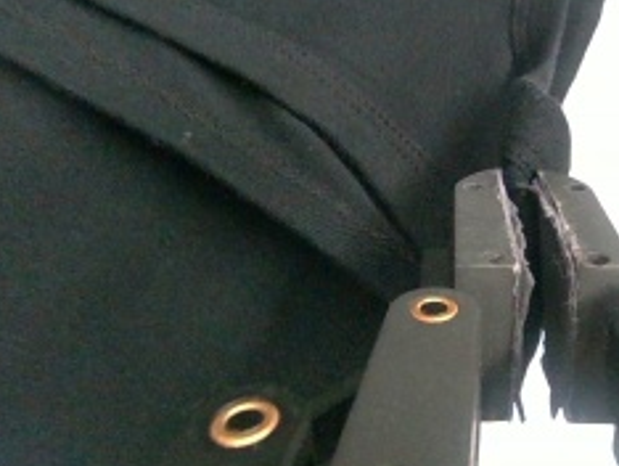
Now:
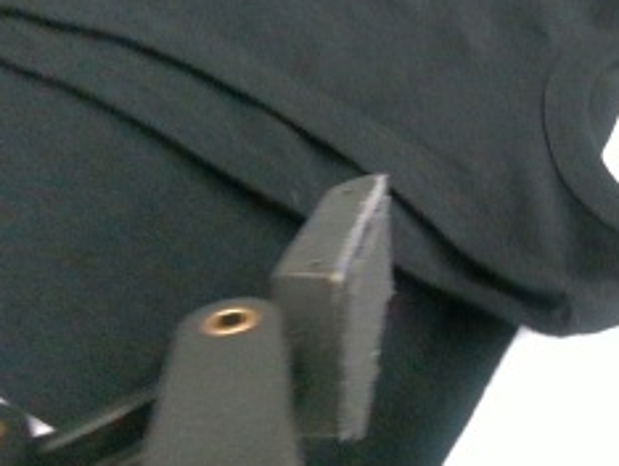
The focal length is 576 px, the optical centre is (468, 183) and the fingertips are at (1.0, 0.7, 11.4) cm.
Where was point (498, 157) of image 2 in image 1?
[453, 81]
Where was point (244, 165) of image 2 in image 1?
[136, 105]
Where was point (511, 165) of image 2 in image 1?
[469, 89]
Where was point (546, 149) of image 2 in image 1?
[512, 65]
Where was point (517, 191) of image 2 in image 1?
[472, 126]
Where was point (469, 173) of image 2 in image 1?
[415, 105]
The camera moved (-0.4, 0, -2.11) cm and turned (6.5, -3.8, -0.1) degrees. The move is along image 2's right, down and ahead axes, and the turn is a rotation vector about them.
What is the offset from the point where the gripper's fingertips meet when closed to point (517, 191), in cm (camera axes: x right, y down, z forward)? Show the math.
In image 1: (472, 126)
Lens distortion: small
Corrected for the turn = (472, 126) rotated by (-6.5, 3.8, 0.1) degrees = (510, 192)
Disparity in x = 510 - 517 = -7 px, too small to triangulate
Depth by eye ≈ 17.7 cm
Right of the camera = (x - centre x) * depth / focal length = (517 - 468) * 17.7 / 576 = 1.5 cm
Down from the camera = (y - centre y) * depth / focal length = (191 - 183) * 17.7 / 576 = 0.2 cm
From the fingertips = (right, down, depth) - fingertips = (1.5, 0.2, 17.7) - (1.0, 0.7, 11.4) = (0.5, -0.5, 6.3) cm
Is that point where the fingertips would close? no
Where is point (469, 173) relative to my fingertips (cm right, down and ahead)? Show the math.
In image 1: (415, 105)
Lens distortion: small
Corrected for the turn = (415, 105) rotated by (-6.5, 3.8, 0.1) degrees = (454, 171)
Disparity in x = 454 - 469 = -15 px
Pixels from centre = 454 - 468 = -14 px
Depth = (focal length * move right - pixels from centre * move ahead) / disparity = (576 * (-0.4) - (-14) * (-2.11)) / (-15) = (-230.4 - 29.54) / (-15) = -259.94 / (-15) = 17.3 cm
Right of the camera = (x - centre x) * depth / focal length = (469 - 468) * 17.3 / 576 = 0.0 cm
Down from the camera = (y - centre y) * depth / focal length = (173 - 183) * 17.3 / 576 = -0.3 cm
From the fingertips = (right, down, depth) - fingertips = (0.0, -0.3, 17.3) - (1.0, 0.7, 11.4) = (-1.0, -1.0, 5.9) cm
Is that point where the fingertips would close? no
